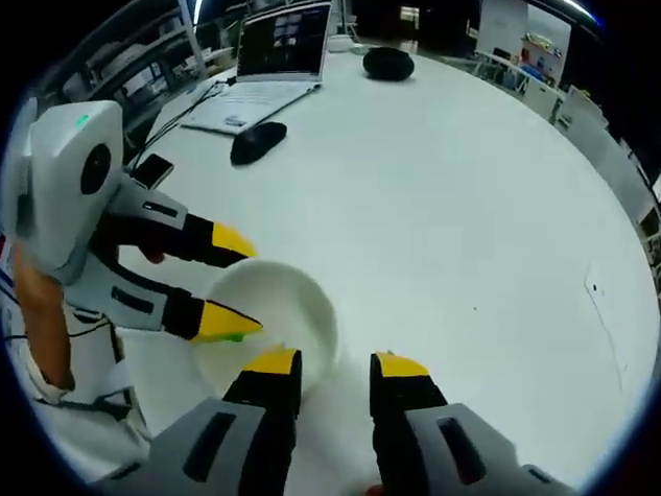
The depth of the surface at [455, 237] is 20 cm.
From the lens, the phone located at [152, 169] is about 33 cm away.
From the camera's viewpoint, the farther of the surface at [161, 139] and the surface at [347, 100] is the surface at [161, 139].
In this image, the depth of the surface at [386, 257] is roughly 20 cm.
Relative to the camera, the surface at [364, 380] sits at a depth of 15 cm.
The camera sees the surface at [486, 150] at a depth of 27 cm.
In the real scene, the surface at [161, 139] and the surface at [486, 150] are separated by 79 cm, point to point.
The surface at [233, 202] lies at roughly 26 cm from the camera.
